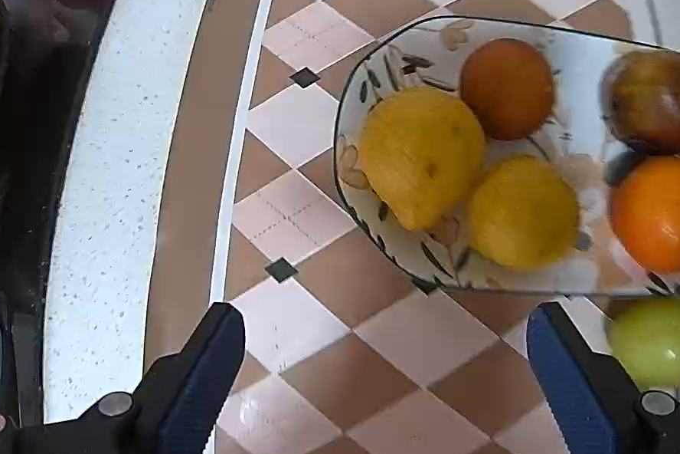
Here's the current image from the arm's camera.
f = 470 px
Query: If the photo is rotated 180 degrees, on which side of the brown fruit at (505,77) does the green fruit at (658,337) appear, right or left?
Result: left
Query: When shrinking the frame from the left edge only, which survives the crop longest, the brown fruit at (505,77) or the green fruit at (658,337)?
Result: the green fruit
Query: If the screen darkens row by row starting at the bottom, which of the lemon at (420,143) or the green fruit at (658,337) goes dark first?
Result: the green fruit
